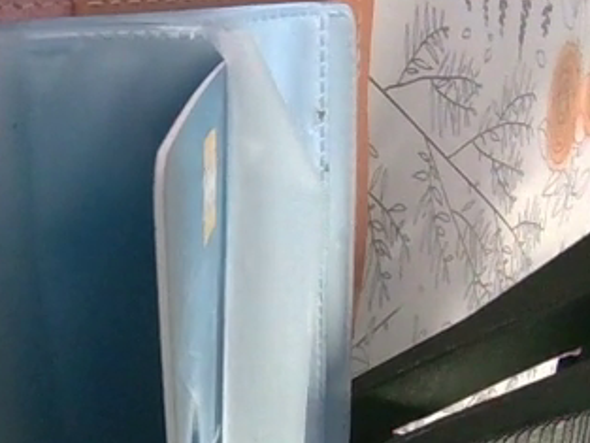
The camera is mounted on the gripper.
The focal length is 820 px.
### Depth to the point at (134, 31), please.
The point at (134, 31) sits about 10cm away.

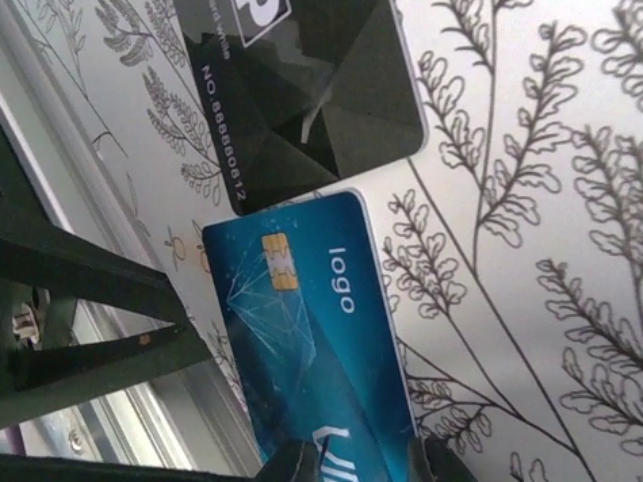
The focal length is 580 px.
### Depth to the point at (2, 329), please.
The point at (2, 329) sits about 15cm away.

